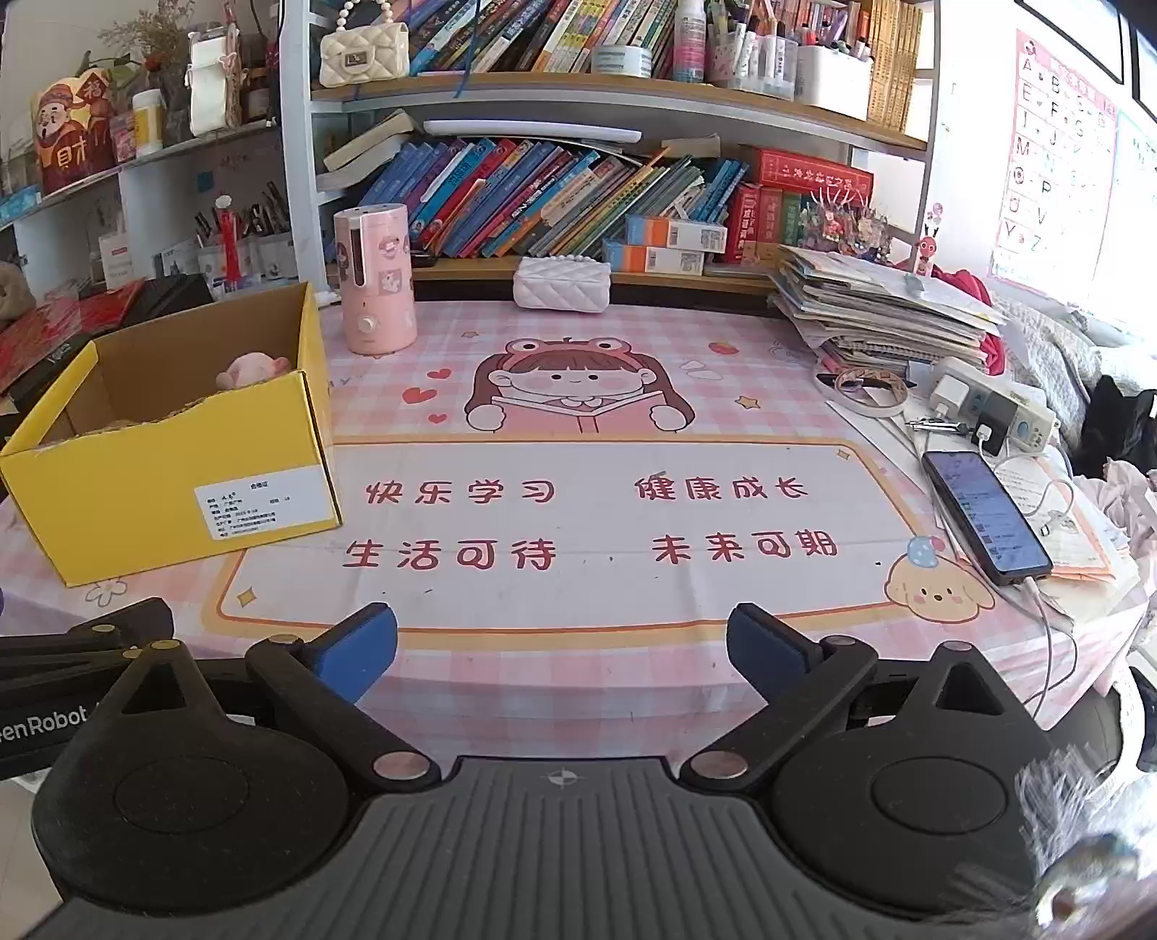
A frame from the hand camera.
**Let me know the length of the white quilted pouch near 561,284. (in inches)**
Best guess, 4.8 in.

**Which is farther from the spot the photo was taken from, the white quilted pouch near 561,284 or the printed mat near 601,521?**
I think the white quilted pouch.

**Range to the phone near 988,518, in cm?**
Around 34.5 cm.

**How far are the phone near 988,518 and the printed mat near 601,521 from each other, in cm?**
33.0 cm

